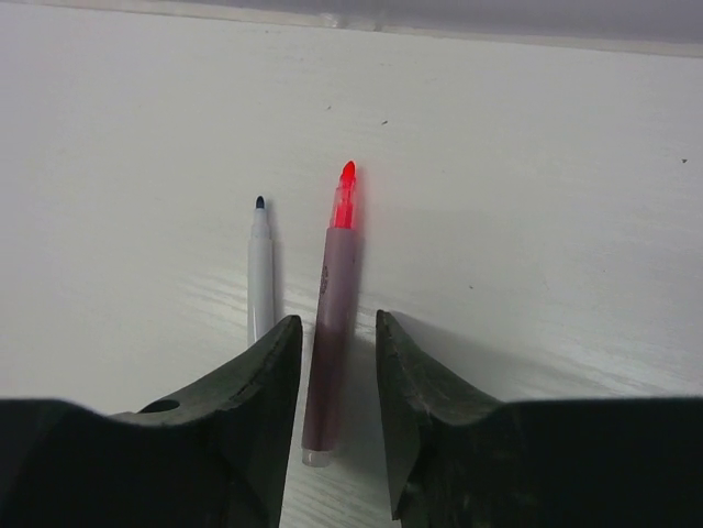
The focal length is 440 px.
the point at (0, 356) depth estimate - 199 millimeters
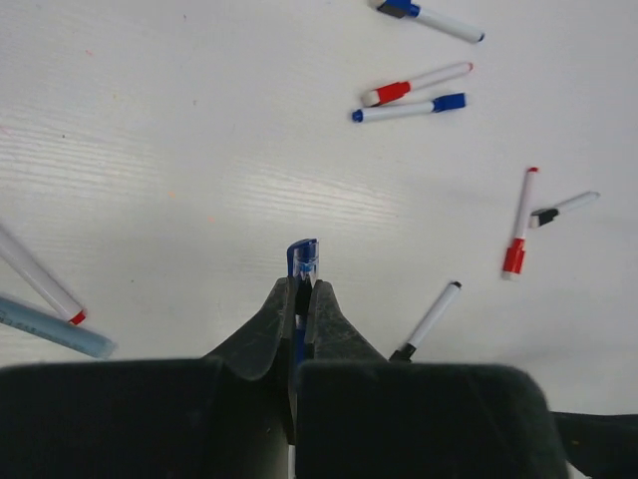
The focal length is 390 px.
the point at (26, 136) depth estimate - 212 millimeters
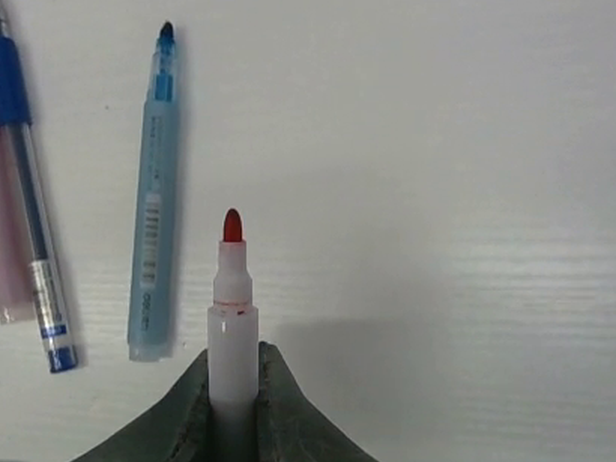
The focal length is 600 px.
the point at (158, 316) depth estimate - 180 millimeters
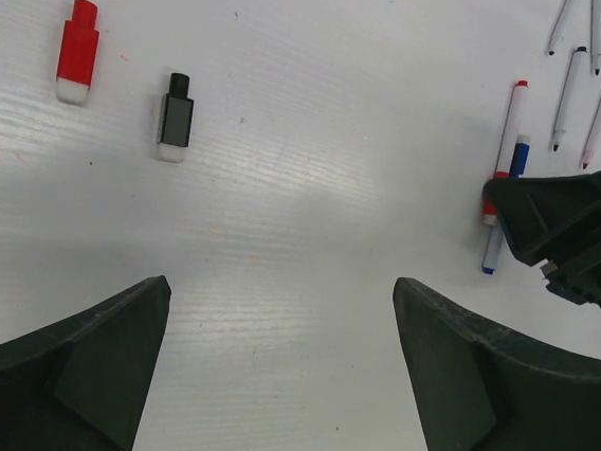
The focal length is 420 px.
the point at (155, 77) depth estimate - 196 millimeters
